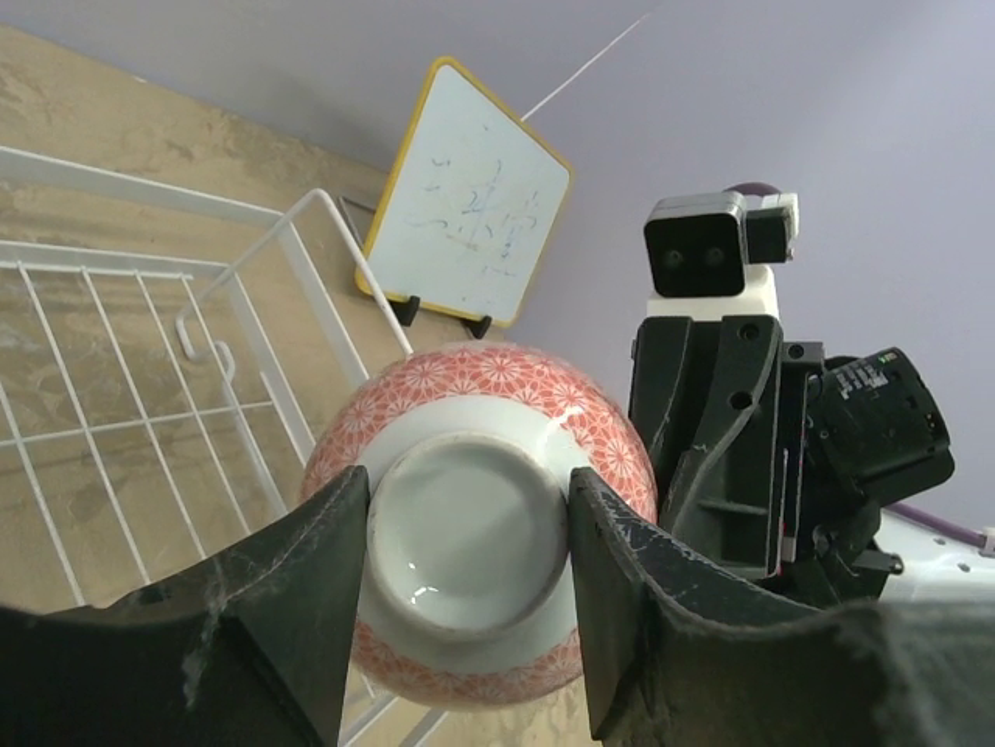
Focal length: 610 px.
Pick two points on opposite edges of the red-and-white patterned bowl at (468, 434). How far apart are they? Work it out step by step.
True size ~ 9.7 cm
Opposite edges: (434, 350), (543, 694)
Apparent size = sqrt((543 - 434)**2 + (694 - 350)**2) = 361 px
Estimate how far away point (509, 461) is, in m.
0.145
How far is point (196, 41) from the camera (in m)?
0.475
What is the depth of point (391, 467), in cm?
14.4
